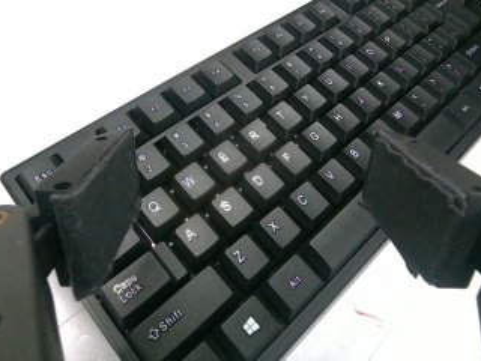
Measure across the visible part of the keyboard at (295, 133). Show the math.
Actual size ~ 12.9 cm
Endpoints: (242, 40), (367, 261)
Size in pixels = sqrt((367 - 242)**2 + (261 - 40)**2) = 254 px
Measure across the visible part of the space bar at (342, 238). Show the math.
Actual size ~ 1.6 cm
Endpoints: (328, 223), (355, 251)
Size in pixels = sqrt((355 - 328)**2 + (251 - 223)**2) = 39 px
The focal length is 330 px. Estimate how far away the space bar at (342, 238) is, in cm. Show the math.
Depth = focal length * actual size / size in pixels = 330 * 1.6 / 39 = 13.5 cm
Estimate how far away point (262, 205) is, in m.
0.14
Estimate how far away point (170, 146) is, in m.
0.15
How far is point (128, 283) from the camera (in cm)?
11.9
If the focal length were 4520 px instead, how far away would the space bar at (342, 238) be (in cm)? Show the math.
Depth = focal length * actual size / size in pixels = 4520 * 1.6 / 39 = 185.4 cm
